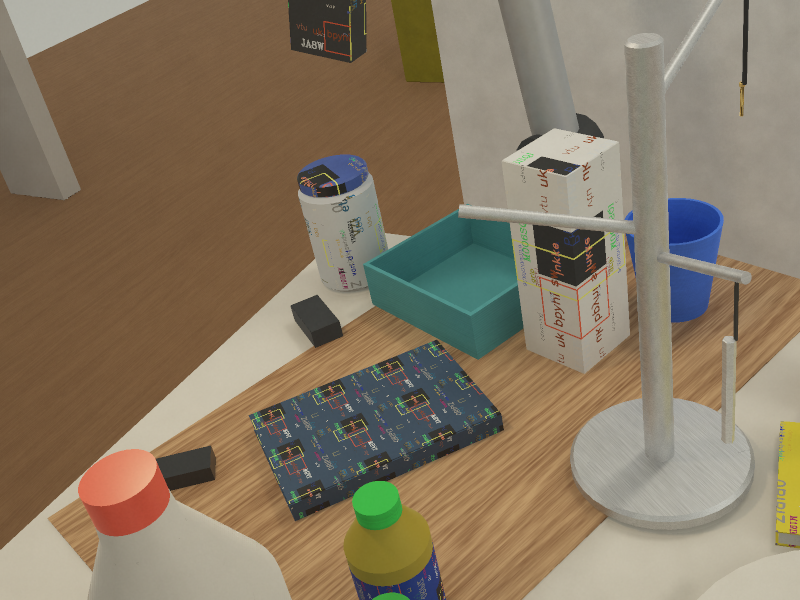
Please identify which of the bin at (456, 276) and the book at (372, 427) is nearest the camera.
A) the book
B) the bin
A
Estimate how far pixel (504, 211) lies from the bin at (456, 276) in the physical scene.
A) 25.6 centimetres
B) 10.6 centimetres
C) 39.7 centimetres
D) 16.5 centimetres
C
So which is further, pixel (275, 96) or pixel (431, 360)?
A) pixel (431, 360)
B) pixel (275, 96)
B
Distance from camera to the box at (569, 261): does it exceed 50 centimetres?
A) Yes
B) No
A
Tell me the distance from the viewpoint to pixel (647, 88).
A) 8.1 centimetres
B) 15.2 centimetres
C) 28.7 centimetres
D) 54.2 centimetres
D
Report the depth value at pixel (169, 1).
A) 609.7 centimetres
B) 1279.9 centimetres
A
